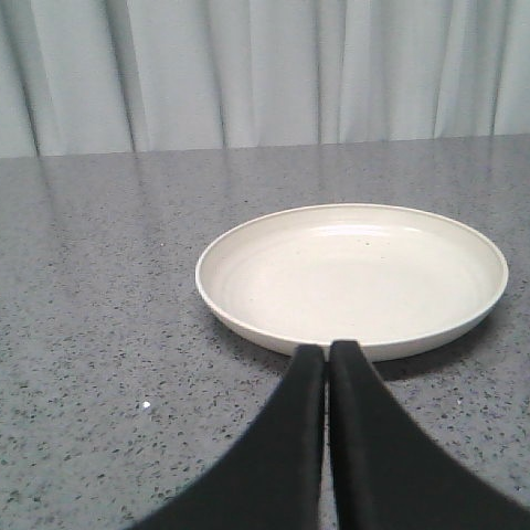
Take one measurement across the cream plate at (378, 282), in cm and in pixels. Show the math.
Physical size ≈ 18.7 cm
Endpoints: (195, 269), (503, 292)
Apparent size = √((503 − 195)² + (292 − 269)²) = 309 px
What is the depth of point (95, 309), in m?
0.364
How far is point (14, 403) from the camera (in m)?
0.280
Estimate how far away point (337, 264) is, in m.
0.395
